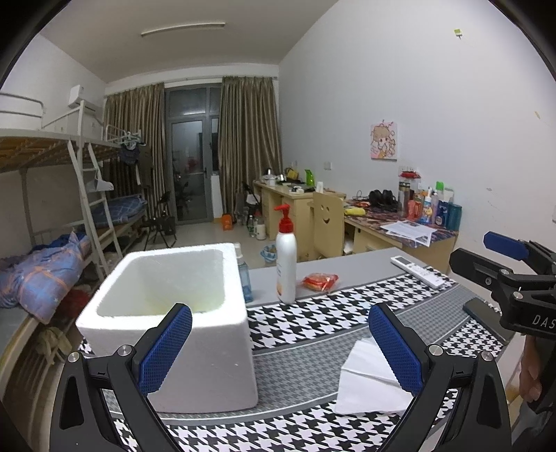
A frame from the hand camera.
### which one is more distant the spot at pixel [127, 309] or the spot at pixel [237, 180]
spot at pixel [237, 180]

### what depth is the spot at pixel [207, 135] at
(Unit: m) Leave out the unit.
3.34

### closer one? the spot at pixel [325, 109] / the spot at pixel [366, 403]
spot at pixel [366, 403]

